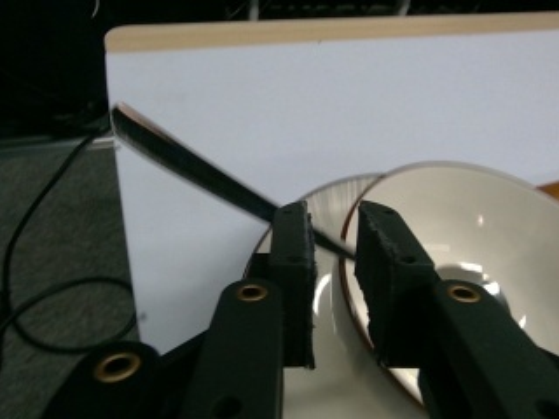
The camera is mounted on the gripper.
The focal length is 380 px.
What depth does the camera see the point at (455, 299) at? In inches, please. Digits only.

2.7

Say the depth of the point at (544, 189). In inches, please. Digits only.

10.1

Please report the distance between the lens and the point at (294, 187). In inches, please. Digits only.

10.0

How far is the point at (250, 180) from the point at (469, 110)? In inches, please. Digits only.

8.6

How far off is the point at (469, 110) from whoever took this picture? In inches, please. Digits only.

13.2

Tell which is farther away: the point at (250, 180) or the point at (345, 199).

point at (250, 180)

